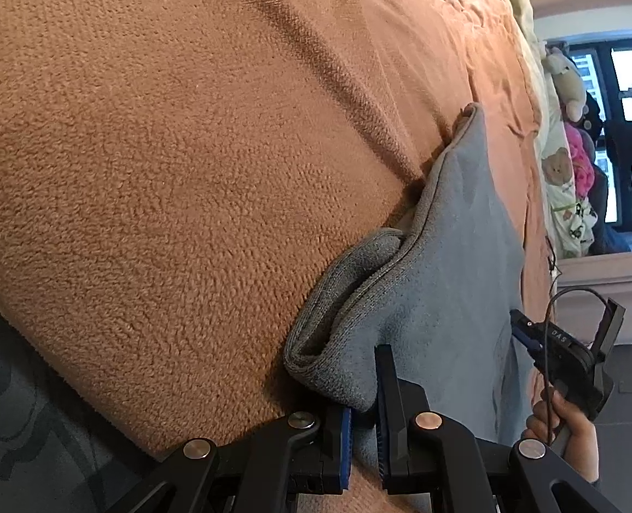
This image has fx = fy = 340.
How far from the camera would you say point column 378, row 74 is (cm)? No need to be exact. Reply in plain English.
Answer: Measured from the camera, point column 378, row 74 is 16 centimeters away.
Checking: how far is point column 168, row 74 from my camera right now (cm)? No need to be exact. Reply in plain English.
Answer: The distance between the lens and point column 168, row 74 is 7 centimeters.
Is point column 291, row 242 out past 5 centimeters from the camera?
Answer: Yes.
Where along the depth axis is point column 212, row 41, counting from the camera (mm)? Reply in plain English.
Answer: Point column 212, row 41 lies at roughly 80 millimeters from the camera.
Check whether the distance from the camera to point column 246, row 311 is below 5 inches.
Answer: Yes.
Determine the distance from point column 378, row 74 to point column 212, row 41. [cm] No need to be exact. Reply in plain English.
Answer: Measured point to point, point column 378, row 74 and point column 212, row 41 are 11 centimeters apart.
